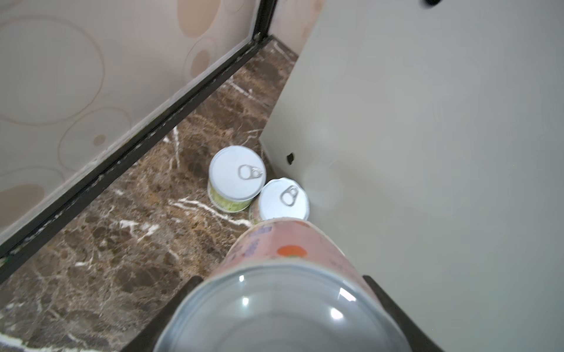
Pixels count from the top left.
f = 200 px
Input: depth from camera for the green can at x=236, y=179
Tell me briefly.
Output: Approximately 26.4cm.
Input: Looking at this photo, is the pink can at x=283, y=199 or the spot at pixel x=191, y=33 farther from where the picture was taken? Tell me briefly.
Output: Probably the spot at pixel x=191, y=33.
Input: How far into the scene is the spot at pixel x=500, y=221, counting from the camera? Tell me briefly.
Output: About 12.5cm from the camera.
Input: Give me the range from the camera to the spot at pixel x=226, y=95. Answer in a sentence.
Output: The camera is 38.0cm from the spot at pixel x=226, y=95.
Input: What is the distance between the camera and the spot at pixel x=163, y=330? Answer in a sentence.
Output: It's roughly 5.6cm from the lens.
Input: Estimate depth: the spot at pixel x=489, y=166. Tell me briefly.
Output: Approximately 12.2cm.
Input: What depth does the camera see the spot at pixel x=274, y=62 at? Tell me briefly.
Output: Close to 46.3cm.
